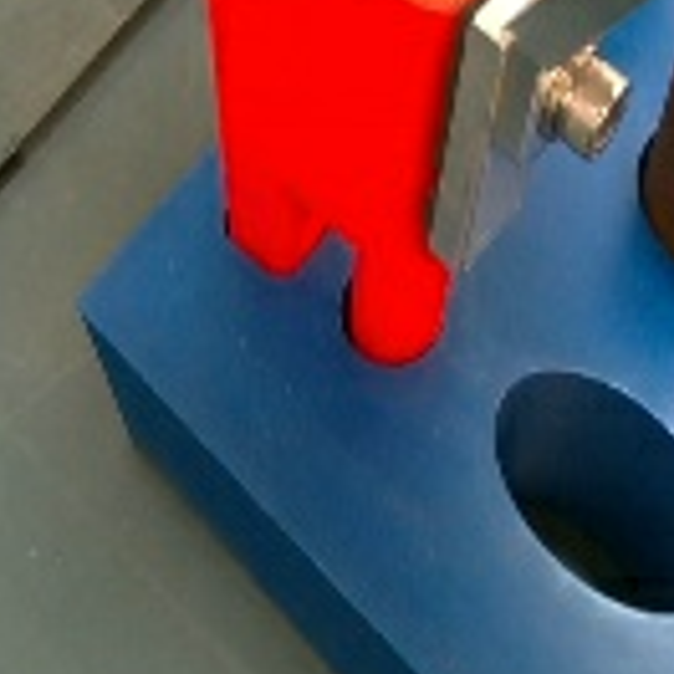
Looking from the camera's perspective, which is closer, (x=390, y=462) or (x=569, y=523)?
(x=390, y=462)

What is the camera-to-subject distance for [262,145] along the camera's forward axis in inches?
5.71

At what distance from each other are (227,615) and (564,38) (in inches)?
5.47

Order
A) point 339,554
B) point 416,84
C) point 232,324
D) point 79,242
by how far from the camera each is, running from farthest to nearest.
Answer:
point 79,242 > point 232,324 > point 339,554 > point 416,84

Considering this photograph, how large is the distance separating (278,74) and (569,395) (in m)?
0.08

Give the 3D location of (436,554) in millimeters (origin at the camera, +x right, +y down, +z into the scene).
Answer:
(18, 30, 153)

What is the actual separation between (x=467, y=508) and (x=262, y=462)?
0.04 metres

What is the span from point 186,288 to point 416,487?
6.1 centimetres

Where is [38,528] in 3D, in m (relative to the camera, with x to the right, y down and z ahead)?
(-0.080, 0.038, 0.213)

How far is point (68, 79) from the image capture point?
0.900 ft

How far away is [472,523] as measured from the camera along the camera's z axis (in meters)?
0.15

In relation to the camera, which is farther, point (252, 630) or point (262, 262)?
point (252, 630)

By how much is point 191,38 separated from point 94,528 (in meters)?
0.15

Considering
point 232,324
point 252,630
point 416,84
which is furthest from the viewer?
point 252,630

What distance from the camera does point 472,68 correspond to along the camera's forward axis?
10.6 centimetres

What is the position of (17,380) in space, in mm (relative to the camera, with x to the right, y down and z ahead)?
(-94, 10, 233)

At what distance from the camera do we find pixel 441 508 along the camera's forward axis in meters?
0.16

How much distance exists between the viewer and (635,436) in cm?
17.1

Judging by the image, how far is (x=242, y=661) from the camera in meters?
0.20

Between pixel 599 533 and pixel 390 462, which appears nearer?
pixel 390 462

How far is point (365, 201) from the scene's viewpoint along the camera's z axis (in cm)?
13.3

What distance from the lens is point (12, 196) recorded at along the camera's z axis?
0.864 feet

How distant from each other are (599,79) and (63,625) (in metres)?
0.16
